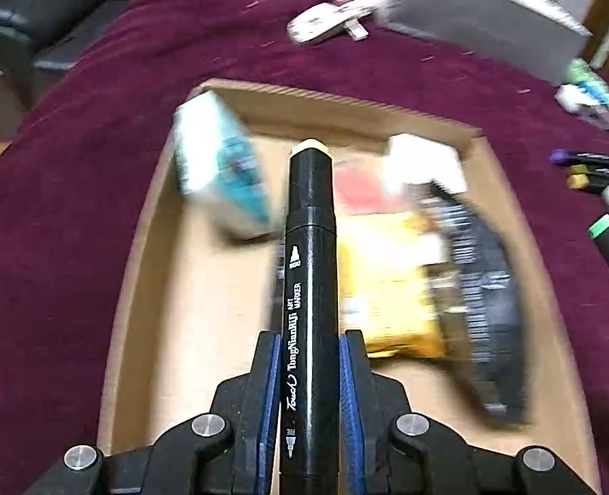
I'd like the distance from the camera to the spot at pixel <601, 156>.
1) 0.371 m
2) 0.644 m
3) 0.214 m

1) 0.371 m

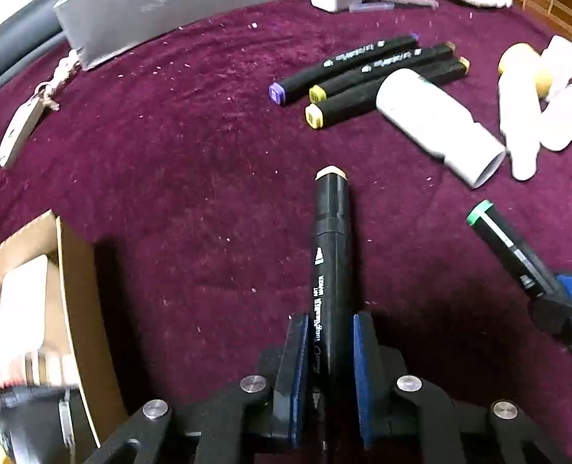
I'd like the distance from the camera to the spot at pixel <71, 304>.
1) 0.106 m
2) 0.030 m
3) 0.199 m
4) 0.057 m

1) 0.106 m

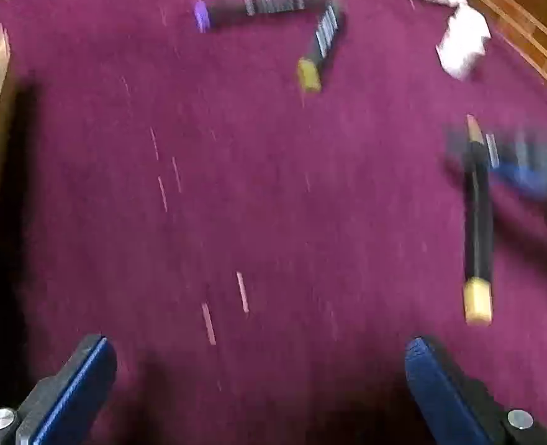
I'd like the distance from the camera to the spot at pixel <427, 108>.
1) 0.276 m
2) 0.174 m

1) 0.276 m

